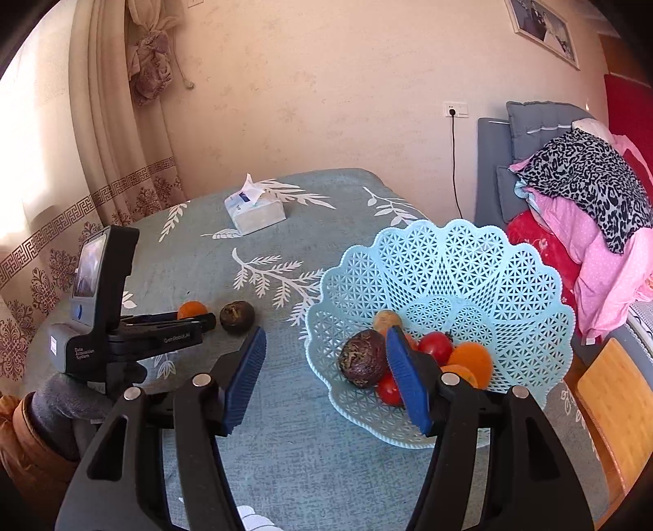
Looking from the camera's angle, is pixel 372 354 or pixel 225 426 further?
pixel 372 354

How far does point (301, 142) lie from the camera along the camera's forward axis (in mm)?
1115

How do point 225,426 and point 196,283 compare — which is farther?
point 196,283

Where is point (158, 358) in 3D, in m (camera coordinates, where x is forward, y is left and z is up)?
(0.229, 0.187, -0.102)

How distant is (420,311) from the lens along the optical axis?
228mm

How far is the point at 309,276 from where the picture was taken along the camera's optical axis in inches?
12.43

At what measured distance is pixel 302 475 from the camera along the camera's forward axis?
0.128 m

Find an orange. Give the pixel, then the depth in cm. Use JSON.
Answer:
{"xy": [471, 362], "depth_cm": 14.2}

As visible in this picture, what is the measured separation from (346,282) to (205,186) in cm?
119.5

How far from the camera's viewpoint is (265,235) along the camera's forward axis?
412 mm

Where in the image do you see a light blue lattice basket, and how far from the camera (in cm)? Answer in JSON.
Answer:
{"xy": [469, 262], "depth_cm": 22.7}

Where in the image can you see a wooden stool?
(616,404)

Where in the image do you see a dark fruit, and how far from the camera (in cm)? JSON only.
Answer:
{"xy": [237, 317], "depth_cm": 24.4}

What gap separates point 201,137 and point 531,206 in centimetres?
172.8

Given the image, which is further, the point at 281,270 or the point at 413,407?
the point at 281,270

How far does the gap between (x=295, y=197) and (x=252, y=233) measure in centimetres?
15.5

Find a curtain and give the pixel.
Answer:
[110,135]

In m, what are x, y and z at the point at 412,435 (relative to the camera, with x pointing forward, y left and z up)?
(0.113, -0.051, -0.095)

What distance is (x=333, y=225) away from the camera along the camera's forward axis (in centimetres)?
40.9

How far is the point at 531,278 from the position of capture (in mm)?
168

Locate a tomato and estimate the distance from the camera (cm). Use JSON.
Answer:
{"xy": [436, 346], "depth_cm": 16.9}

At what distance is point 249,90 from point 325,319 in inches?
47.04

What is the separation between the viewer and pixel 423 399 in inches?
2.69
